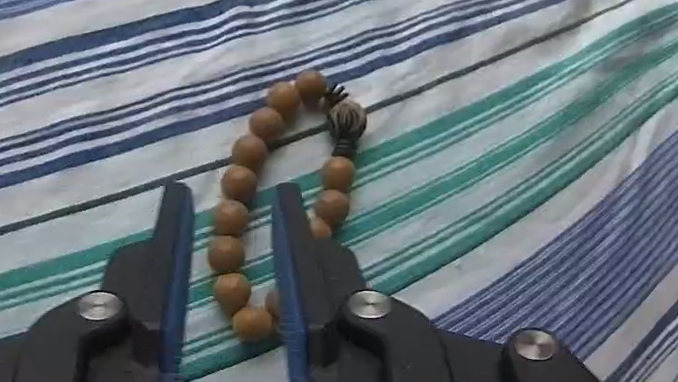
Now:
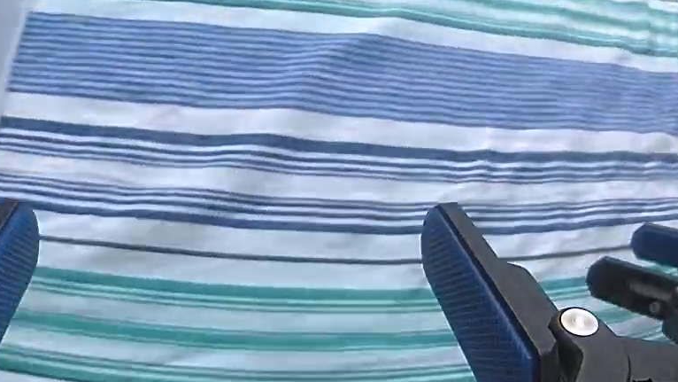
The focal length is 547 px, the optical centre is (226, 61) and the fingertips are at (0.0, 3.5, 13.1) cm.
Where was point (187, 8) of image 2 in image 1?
out of view
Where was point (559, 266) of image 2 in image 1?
[399, 114]
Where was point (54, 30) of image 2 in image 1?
out of view
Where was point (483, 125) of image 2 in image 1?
out of view
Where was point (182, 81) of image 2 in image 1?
out of view
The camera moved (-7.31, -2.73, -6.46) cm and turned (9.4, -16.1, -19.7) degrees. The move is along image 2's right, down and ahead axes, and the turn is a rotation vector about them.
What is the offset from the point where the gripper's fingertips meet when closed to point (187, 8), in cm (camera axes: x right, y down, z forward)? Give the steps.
Same point in image 1: out of view, so can't triangulate
Depth by eye ≈ 30.3 cm
Right of the camera = (x - centre x) * depth / focal length = (187 - 226) * 30.3 / 547 = -2.2 cm
Down from the camera = (y - centre y) * depth / focal length = (8 - 61) * 30.3 / 547 = -2.9 cm
Offset = (right, down, depth) - fingertips = (-2.2, -2.9, 30.3) - (0.0, 3.5, 13.1) = (-2.2, -6.4, 17.2) cm
Between the fingers? no
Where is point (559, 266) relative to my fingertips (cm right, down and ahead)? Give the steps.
Same point in image 1: (399, 114)
Lens distortion: too large to triangulate
Depth by eye ≈ 22.4 cm
Right of the camera ≈ 16.8 cm
Down from the camera ≈ 10.3 cm
Offset = (right, down, depth) - fingertips = (16.8, 10.3, 22.4) - (0.0, 3.5, 13.1) = (16.8, 6.8, 9.3) cm
Between the fingers? no
